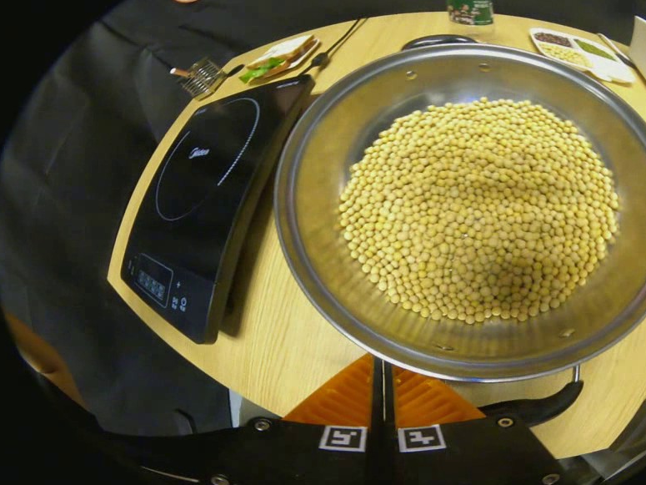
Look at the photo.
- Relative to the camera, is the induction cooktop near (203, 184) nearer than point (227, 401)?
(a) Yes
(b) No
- (a) Yes
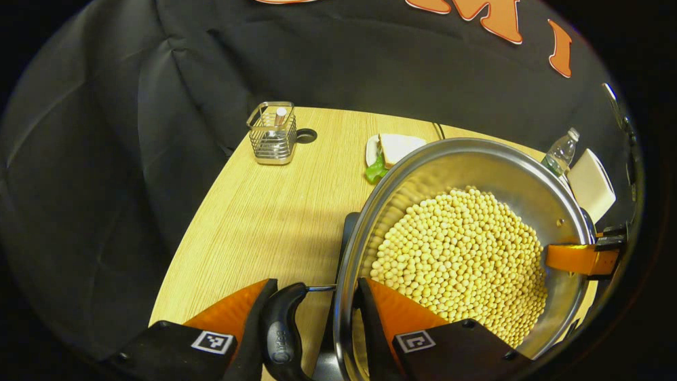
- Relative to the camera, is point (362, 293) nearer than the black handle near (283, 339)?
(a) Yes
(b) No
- (b) No
